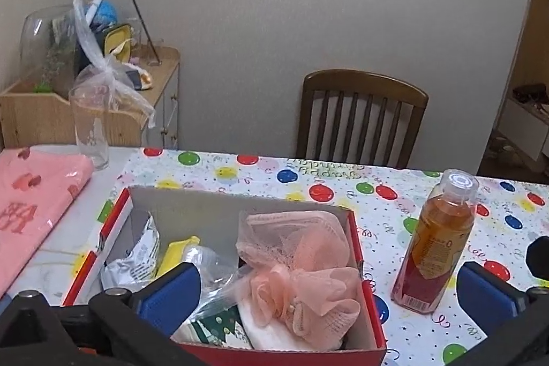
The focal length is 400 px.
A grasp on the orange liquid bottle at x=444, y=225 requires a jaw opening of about 6.2 centimeters.
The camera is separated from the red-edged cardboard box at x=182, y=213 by 45.4 centimeters.
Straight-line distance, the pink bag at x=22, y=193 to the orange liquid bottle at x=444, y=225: 61.6 centimeters.
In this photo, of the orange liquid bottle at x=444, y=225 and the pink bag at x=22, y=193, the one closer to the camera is the orange liquid bottle.
